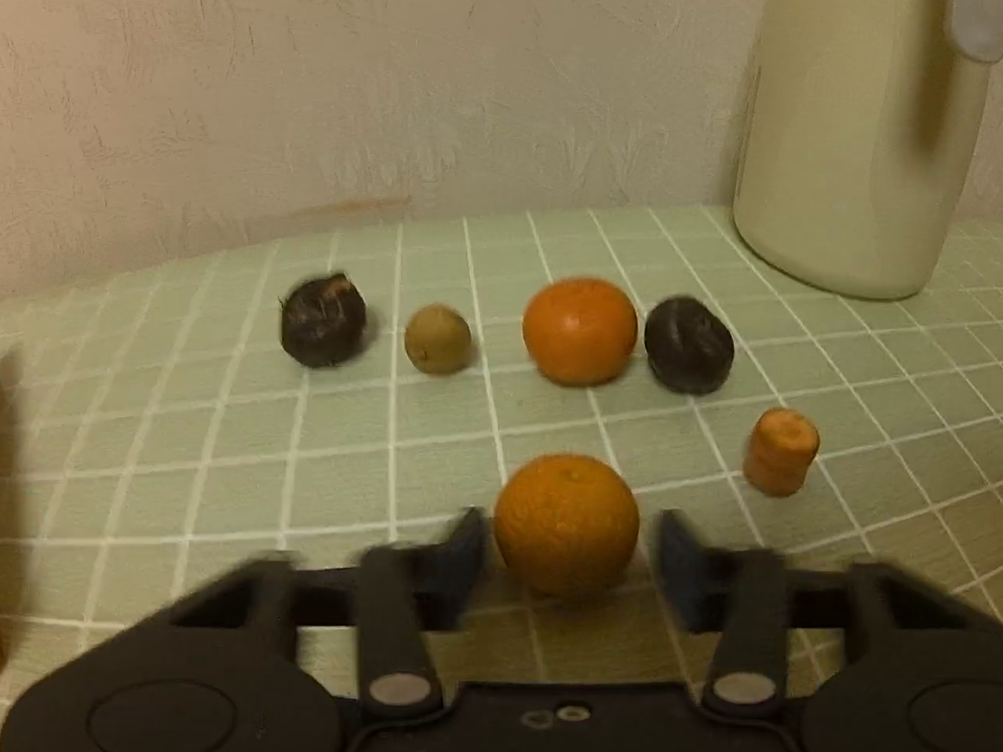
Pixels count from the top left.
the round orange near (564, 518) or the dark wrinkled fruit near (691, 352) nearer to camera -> round orange
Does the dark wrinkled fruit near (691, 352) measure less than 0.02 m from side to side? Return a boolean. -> false
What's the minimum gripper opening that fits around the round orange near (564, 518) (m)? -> 0.036
